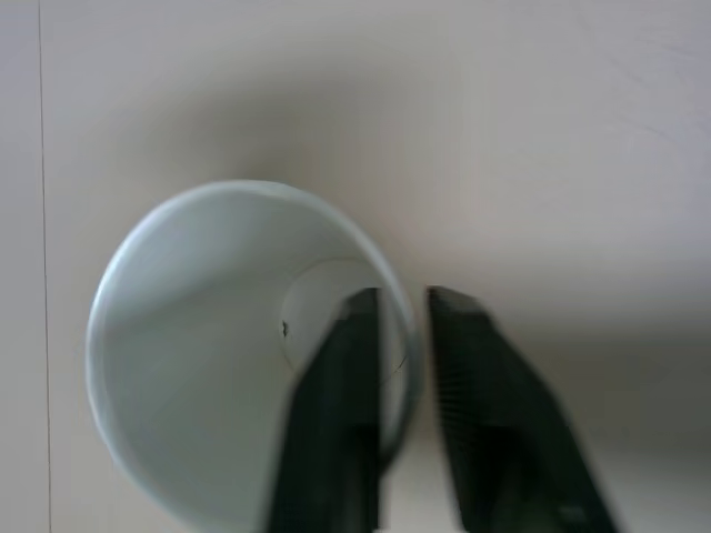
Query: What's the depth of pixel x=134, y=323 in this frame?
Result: I'd estimate 10.6 cm.
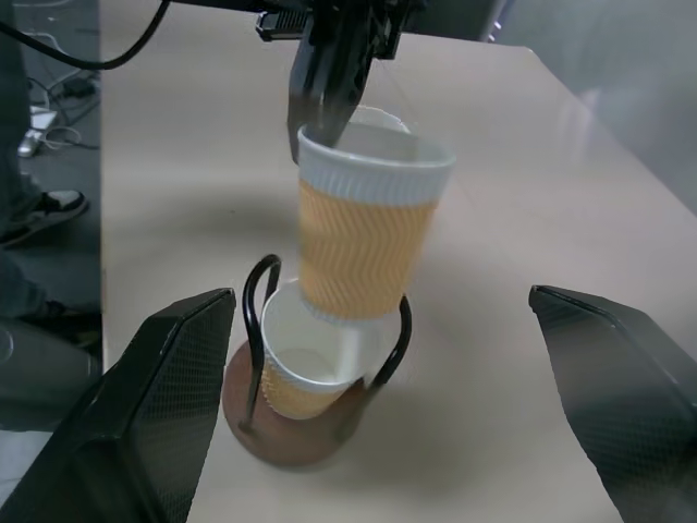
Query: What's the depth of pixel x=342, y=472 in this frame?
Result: I'd estimate 29.3 cm.
